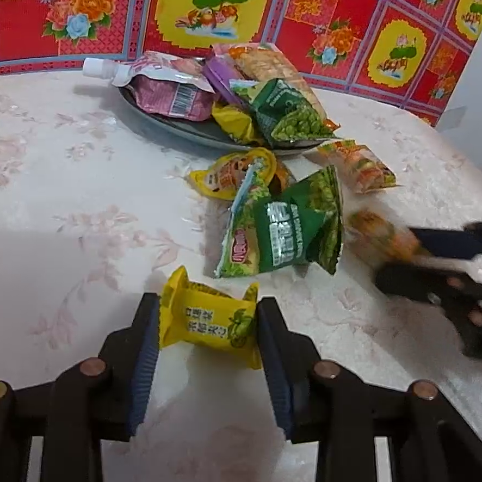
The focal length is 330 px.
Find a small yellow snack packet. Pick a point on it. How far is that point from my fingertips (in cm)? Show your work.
Where the fingertips would meet: at (206, 304), depth ≈ 13.1 cm
Small yellow snack packet: at (219, 183), depth ≈ 18.6 cm
Ahead = object depth − fingertip depth = 18.6 − 13.1 = 5.5 cm
Right of the fingertips ≈ 0.7 cm
Down from the fingertips ≈ -5.4 cm
Total distance = √(ahead² + right² + down²) = √(5.5² + 0.7² + (-5.4)²) = 7.7 cm
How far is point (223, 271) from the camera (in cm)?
14.5
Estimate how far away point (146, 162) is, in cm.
19.8
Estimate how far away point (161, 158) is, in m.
0.20
